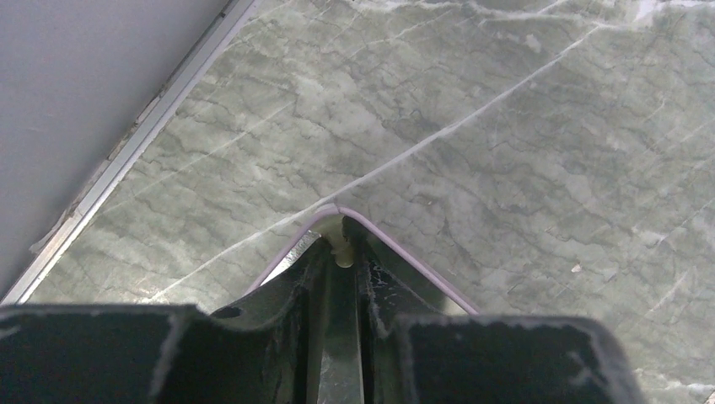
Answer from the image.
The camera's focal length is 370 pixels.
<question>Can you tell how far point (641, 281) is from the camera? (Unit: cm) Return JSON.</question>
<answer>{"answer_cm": 16.9}</answer>
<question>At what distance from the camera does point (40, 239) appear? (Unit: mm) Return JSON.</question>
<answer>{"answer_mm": 189}</answer>
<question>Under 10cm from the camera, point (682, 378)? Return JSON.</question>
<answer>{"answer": false}</answer>
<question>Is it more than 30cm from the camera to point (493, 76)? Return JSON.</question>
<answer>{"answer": false}</answer>
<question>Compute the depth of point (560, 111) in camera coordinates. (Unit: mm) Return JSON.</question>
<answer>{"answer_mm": 163}</answer>
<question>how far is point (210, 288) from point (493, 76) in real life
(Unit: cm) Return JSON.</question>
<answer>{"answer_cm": 15.3}</answer>
